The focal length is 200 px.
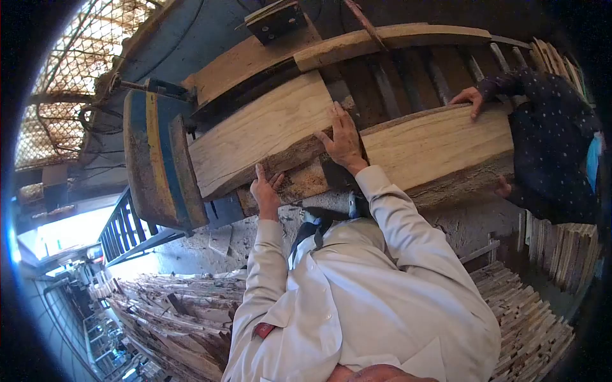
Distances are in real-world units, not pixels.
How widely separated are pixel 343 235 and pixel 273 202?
0.219 metres

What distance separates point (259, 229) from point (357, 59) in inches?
23.00

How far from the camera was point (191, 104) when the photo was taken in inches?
23.53

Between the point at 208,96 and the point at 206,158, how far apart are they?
25.0cm

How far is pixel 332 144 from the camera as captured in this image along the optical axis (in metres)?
0.485

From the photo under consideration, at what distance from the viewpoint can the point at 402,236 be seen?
14.80 inches

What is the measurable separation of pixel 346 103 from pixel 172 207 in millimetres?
589

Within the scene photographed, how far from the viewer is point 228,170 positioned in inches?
23.00

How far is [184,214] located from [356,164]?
1.684 ft

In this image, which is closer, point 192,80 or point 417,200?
point 417,200

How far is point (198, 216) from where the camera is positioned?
51.1cm

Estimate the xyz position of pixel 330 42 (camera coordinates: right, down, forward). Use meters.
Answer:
(0.050, -0.434, 0.403)

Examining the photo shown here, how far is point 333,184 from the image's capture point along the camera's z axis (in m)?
1.485

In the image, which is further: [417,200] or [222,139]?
[222,139]

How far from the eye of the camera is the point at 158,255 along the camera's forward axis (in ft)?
7.719

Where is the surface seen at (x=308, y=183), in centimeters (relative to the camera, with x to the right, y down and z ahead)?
(-1.1, -5.1, 59.0)

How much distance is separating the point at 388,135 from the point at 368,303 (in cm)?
41.1

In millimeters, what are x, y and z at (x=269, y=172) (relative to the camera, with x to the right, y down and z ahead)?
(-129, -86, 583)

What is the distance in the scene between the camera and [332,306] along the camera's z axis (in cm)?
26.6

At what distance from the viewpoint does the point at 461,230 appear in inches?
51.13
